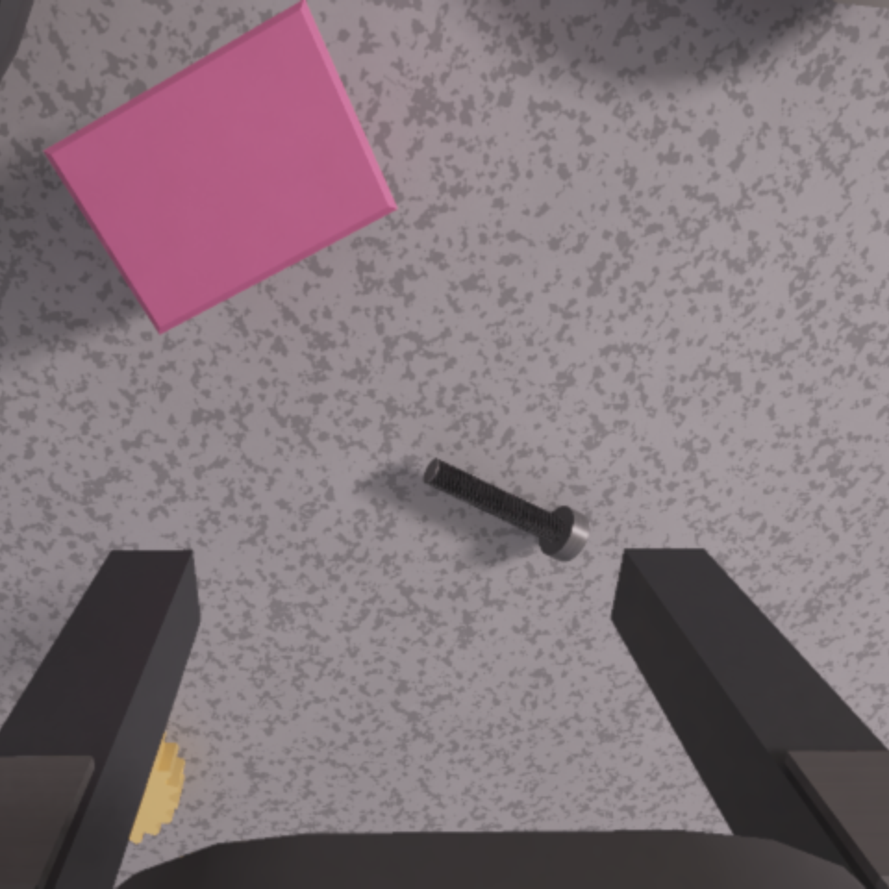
<question>The gripper should point straight at the block at <226, 171>. How far must it move in each in-plane direction, in inches?</question>
<answer>left 1.2; up 2.6</answer>
<question>Range to the block at <226, 171>, in inches? Digits only.</question>
<answer>4.1</answer>
<question>Compute the lateral displacement of the bolt at <552, 528> from the center of the fingertips. (Unit: inches)</question>
<answer>right 1.8</answer>
<question>What lateral correction lines the TCP up with the spot at <567, 95>, in inches?</question>
<answer>right 1.6</answer>
<question>In the wrist camera, up or down from the end effector centerline, how far is the spot at <567, 95>, in inches?</question>
<answer>up 3.3</answer>
<question>Could you estimate how far the bolt at <552, 528> is from the camera, in inches? Digits only.</question>
<answer>7.0</answer>
<question>Is the spot at <326, 510> right of the gripper or left of it?</question>
<answer>left</answer>
